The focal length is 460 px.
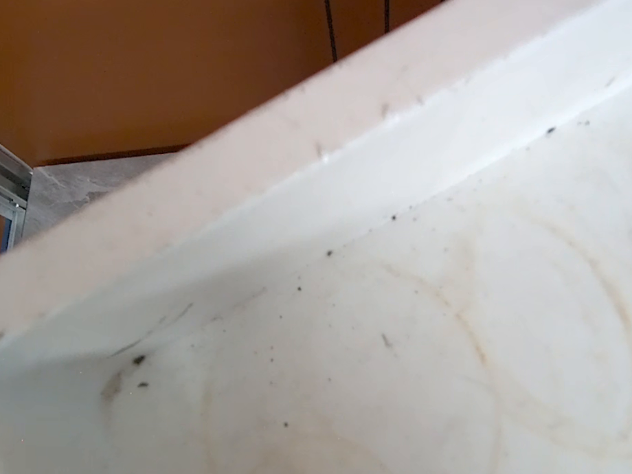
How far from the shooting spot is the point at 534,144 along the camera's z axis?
0.335 feet

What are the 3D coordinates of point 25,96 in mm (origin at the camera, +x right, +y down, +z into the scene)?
(-237, -105, 385)

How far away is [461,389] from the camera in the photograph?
0.324 ft

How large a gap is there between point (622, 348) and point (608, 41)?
0.06m

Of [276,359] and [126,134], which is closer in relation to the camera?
[276,359]

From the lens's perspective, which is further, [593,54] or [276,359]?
[276,359]

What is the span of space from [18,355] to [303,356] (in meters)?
0.06

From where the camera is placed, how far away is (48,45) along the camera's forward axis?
337mm

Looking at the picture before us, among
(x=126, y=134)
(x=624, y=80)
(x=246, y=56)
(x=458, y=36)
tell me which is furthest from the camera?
(x=126, y=134)

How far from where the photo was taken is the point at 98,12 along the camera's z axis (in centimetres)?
31.2

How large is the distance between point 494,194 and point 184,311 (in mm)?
73

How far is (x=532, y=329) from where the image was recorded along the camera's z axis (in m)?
0.10

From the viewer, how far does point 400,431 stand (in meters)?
0.10

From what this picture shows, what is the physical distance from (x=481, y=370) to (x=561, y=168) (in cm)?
4.4

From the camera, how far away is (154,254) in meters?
0.08

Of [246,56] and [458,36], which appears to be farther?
[246,56]

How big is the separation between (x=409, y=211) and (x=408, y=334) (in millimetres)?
27

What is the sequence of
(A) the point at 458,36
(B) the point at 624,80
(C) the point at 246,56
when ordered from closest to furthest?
(A) the point at 458,36 < (B) the point at 624,80 < (C) the point at 246,56

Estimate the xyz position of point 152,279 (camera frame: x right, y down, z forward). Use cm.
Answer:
(-3.2, 0.8, 8.9)

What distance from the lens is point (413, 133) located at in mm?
81

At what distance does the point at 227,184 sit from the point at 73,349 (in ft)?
0.17

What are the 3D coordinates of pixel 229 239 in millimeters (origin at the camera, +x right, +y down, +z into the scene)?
(-16, 1, 87)

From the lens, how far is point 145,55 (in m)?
0.35
